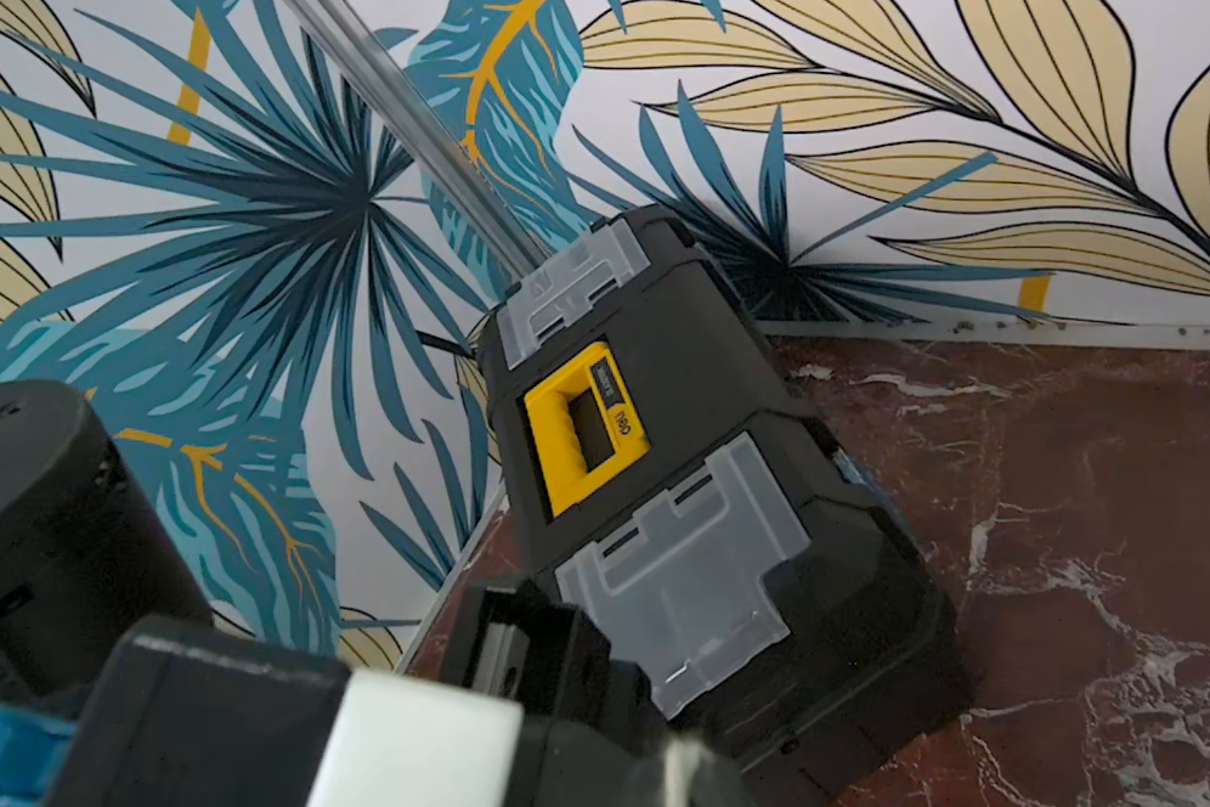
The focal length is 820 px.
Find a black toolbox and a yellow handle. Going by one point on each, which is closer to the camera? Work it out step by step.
Black toolbox: pixel (696, 511), depth ≈ 43.5 cm
Yellow handle: pixel (592, 373), depth ≈ 56.3 cm
Comparison: 43.5 < 56.3
Closer: black toolbox
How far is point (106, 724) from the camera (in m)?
0.085
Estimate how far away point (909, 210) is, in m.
0.626
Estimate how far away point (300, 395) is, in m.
0.737
